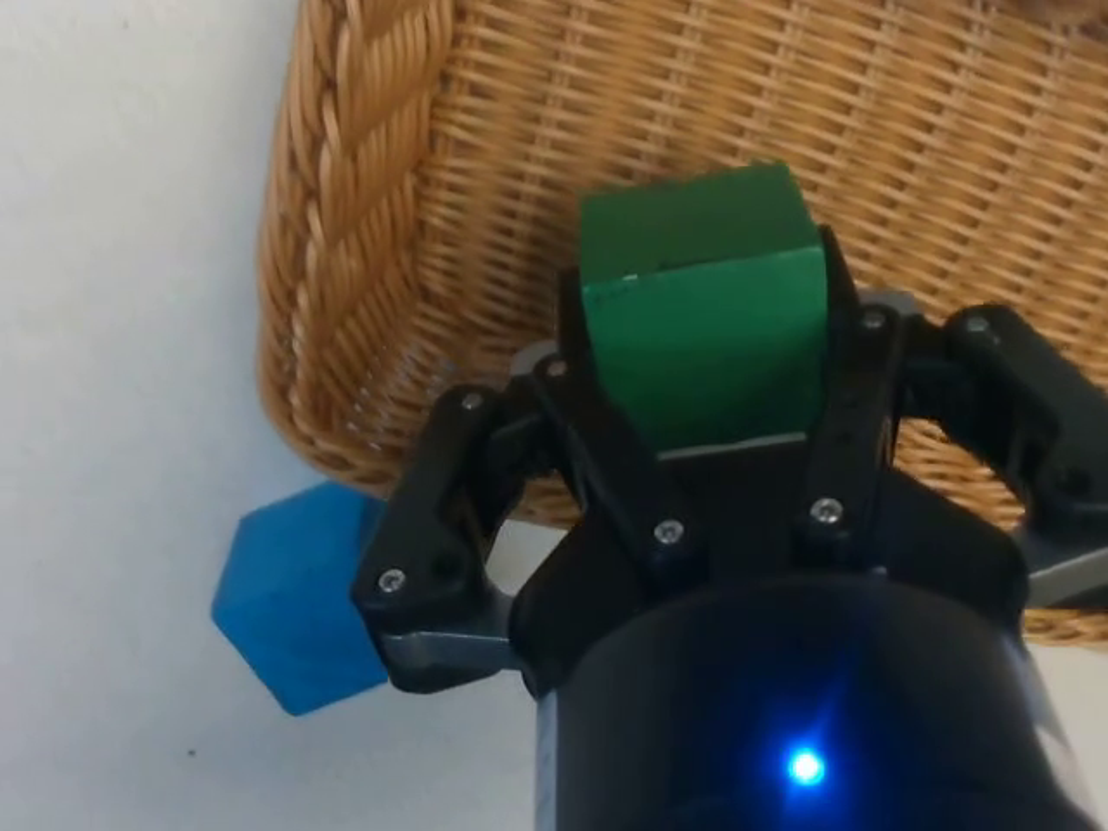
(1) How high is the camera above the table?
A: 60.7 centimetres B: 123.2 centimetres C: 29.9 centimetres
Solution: C: 29.9 centimetres
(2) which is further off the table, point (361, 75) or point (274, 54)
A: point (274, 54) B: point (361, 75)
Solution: B: point (361, 75)
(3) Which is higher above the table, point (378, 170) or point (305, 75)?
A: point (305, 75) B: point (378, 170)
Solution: A: point (305, 75)
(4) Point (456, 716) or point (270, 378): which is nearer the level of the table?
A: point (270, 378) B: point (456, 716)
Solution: B: point (456, 716)
